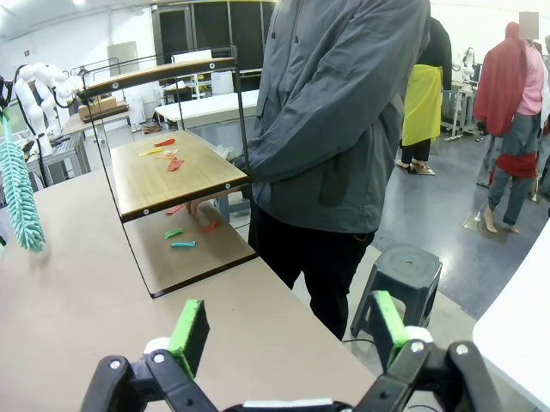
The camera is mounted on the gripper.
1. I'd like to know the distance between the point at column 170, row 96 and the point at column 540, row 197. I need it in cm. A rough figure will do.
That's roughly 578 centimetres.
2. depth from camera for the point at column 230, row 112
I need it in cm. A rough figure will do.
Roughly 185 centimetres from the viewpoint.
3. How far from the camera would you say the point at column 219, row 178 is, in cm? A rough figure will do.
That's 48 centimetres.
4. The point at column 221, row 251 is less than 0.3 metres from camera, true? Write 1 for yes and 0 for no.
0
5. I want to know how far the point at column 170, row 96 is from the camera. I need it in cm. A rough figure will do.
Maybe 520 centimetres.
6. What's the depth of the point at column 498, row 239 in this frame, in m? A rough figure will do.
Around 1.78 metres.
